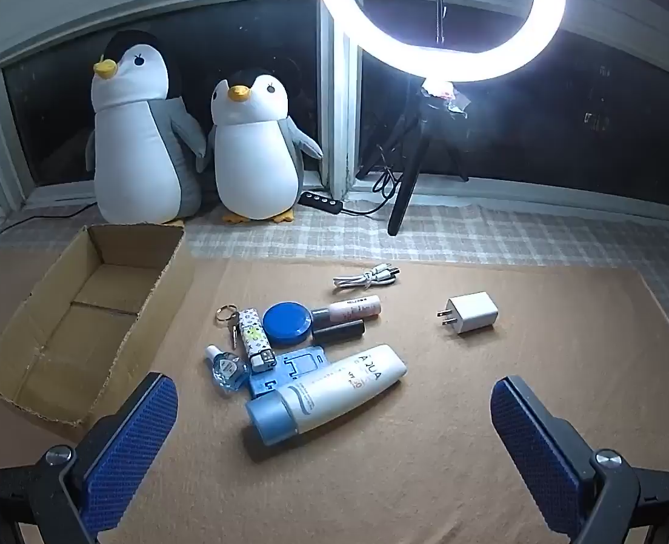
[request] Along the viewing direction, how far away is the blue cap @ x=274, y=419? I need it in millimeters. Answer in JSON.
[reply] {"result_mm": 277}
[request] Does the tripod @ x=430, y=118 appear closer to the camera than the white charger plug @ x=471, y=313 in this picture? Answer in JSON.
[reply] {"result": false}
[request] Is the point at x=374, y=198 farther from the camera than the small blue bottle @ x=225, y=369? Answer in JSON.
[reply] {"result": true}
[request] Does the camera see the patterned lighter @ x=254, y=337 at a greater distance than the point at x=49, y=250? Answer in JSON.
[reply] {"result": false}
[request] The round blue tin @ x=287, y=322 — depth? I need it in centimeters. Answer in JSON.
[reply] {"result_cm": 37.3}
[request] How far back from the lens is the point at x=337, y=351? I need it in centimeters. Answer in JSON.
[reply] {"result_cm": 36.3}
